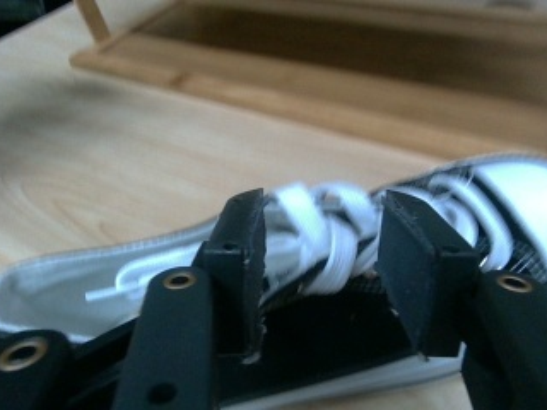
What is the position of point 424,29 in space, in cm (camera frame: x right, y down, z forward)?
(15.4, -17.8, 37.1)

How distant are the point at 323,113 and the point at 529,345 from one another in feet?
0.87

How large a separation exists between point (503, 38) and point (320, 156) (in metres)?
0.23

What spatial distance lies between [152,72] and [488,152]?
31.4 cm

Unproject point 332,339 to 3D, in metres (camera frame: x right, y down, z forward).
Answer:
(0.024, 0.054, 0.149)

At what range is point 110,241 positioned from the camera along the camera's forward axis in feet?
0.79

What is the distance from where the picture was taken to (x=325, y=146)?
0.28m

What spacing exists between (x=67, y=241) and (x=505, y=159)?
262 mm

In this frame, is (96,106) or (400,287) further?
(96,106)

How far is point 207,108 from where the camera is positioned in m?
0.33

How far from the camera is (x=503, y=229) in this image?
0.16 metres

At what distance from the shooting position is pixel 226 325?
76 mm

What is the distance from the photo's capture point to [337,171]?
0.26m

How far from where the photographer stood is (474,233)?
155 millimetres

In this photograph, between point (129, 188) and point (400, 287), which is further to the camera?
point (129, 188)

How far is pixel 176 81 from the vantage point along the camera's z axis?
36.0 centimetres

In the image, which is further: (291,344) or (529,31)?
(529,31)

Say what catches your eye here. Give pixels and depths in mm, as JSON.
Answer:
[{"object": "shoe", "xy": [301, 282], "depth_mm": 138}]
